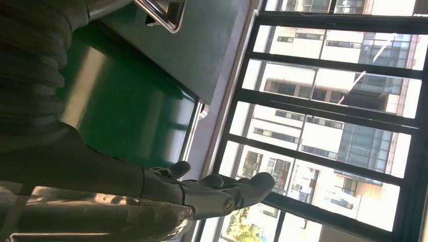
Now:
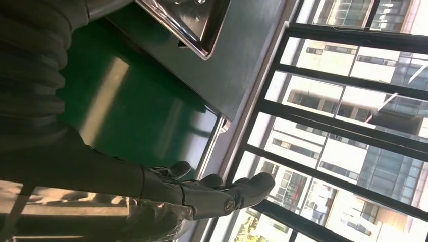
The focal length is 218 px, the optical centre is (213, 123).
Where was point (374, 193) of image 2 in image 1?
[353, 166]
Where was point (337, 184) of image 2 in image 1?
[319, 163]
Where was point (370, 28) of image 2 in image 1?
[334, 12]
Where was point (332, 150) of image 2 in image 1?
[311, 133]
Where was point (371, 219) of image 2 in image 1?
[351, 193]
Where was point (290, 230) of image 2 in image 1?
[278, 213]
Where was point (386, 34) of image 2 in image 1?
[349, 16]
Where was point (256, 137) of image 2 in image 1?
[237, 128]
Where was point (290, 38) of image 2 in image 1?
[261, 26]
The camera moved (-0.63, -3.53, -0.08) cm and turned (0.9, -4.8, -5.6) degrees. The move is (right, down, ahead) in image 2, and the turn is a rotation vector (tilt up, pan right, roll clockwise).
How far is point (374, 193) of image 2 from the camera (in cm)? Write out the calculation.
Match in image 1: (353, 166)
Lens distortion: small
With the camera's turn undone = (353, 166) rotated by (-0.9, 4.8, 5.6) degrees = (375, 188)
Shift in y = 188 − 193 = -5 px, too small to triangulate
Estimated depth ≈ 208.7 cm
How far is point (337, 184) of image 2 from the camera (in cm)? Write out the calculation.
Match in image 1: (319, 163)
Lens distortion: small
With the camera's turn undone = (319, 163) rotated by (-0.9, 4.8, 5.6) degrees = (338, 180)
Shift in y = 180 − 184 = -4 px, too small to triangulate
Estimated depth ≈ 223.4 cm
